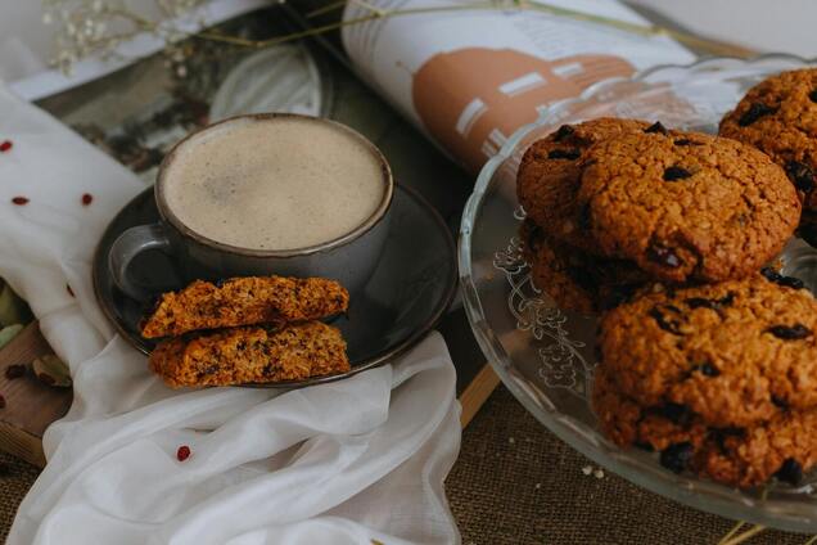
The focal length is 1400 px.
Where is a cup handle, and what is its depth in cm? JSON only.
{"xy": [131, 251], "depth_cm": 57.5}
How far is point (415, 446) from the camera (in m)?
0.578
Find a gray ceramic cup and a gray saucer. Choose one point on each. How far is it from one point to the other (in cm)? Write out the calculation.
Gray ceramic cup: pixel (252, 262), depth ≈ 56.3 cm
Gray saucer: pixel (371, 310), depth ≈ 61.1 cm
Gap in the image plane ≈ 5.1 cm
Depth gap = 61.1 - 56.3 = 4.8 cm
Distance = sqrt(gap in the image plane^2 + depth gap^2) = sqrt(5.1^2 + 4.8^2) = 7.0 cm
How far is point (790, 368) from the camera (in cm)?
49.4
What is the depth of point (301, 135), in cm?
62.4
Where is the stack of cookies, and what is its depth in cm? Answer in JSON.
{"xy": [247, 330], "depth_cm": 56.1}
